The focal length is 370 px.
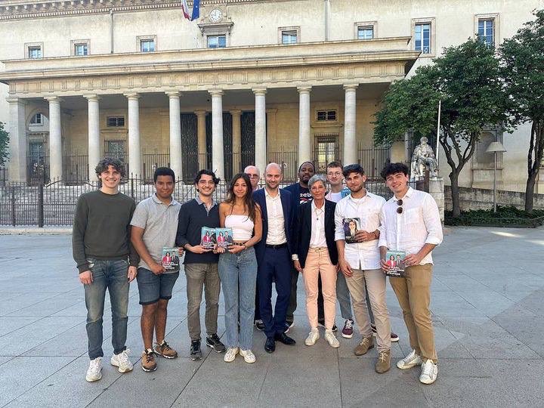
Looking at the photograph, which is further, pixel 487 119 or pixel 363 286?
pixel 487 119

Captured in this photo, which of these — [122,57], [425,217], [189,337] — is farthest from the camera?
[122,57]

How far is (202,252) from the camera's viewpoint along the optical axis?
389 centimetres

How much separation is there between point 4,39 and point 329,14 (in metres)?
26.4

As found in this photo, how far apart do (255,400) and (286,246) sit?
167cm

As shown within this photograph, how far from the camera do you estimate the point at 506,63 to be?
18156mm

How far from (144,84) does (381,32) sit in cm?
1733

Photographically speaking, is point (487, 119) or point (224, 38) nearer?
point (487, 119)

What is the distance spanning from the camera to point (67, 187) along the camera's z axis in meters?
24.4

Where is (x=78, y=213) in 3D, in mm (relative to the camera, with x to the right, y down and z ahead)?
(-1813, 89, 3471)

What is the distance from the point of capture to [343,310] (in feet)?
15.5

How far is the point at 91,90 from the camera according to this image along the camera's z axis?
961 inches

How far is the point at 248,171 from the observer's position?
5.13m

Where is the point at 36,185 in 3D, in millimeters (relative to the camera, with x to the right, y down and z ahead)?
(-16349, -1286, 25672)

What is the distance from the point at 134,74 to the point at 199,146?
7.00 metres

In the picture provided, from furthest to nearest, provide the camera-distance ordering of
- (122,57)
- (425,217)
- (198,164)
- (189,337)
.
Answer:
(198,164)
(122,57)
(189,337)
(425,217)

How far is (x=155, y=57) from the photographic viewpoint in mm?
24047

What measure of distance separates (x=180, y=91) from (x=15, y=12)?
59.7 feet

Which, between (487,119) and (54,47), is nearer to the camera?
(487,119)

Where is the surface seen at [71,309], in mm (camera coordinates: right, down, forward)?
(-3176, 1669, 5852)

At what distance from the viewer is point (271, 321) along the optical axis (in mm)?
4289

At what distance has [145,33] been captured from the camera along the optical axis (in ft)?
96.5

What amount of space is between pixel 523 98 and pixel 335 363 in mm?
17949
